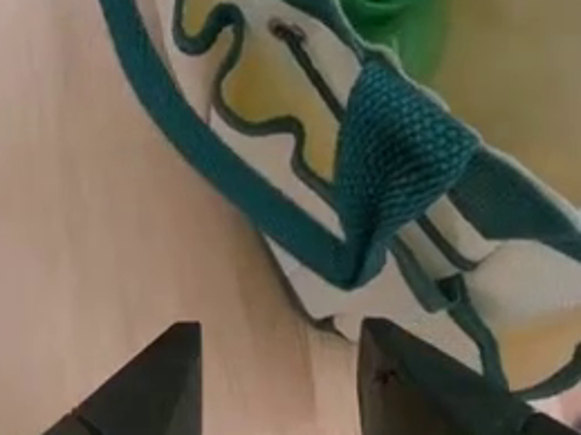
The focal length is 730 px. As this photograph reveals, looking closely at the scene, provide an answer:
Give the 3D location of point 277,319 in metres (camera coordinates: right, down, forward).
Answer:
(-0.006, 0.038, 0.274)

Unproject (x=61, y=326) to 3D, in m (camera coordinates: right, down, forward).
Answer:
(-0.078, 0.037, 0.241)

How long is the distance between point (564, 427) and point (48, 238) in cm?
20.5

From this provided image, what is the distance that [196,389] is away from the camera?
3.54 inches

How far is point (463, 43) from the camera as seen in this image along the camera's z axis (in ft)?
0.822

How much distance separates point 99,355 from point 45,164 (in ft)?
0.231

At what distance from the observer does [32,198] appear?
0.248m

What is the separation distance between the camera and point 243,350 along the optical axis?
0.265 meters

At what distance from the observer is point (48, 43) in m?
0.265

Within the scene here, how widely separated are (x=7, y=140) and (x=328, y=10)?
0.493 feet

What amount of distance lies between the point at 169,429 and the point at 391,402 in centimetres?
3.3

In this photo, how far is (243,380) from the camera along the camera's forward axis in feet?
0.860

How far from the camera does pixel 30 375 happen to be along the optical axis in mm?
232

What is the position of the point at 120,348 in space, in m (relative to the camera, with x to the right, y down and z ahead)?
(-0.059, 0.045, 0.247)

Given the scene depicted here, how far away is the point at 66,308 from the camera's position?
0.243m

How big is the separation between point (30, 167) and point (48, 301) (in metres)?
0.049

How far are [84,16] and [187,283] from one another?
11.0 centimetres

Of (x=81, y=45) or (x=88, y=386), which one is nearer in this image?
(x=88, y=386)

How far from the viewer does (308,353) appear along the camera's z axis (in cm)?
27.5
